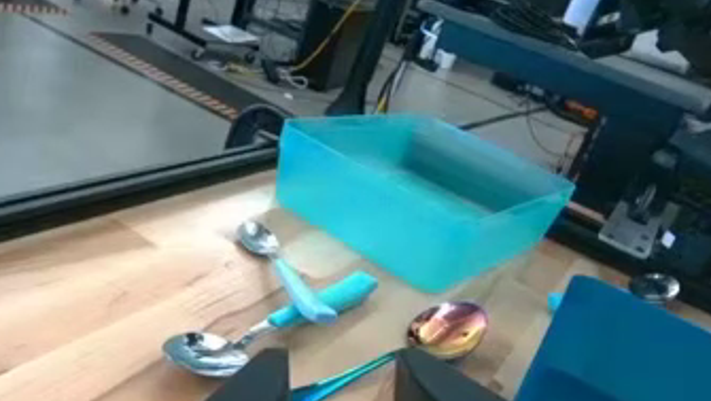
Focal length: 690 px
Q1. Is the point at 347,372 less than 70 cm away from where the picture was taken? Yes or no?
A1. yes

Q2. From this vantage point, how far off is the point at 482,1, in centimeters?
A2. around 124.0 cm

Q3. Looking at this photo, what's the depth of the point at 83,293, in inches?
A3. around 14.7 in

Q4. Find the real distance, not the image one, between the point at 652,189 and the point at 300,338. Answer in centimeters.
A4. around 55.1 cm

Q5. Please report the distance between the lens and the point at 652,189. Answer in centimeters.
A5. around 81.1 cm

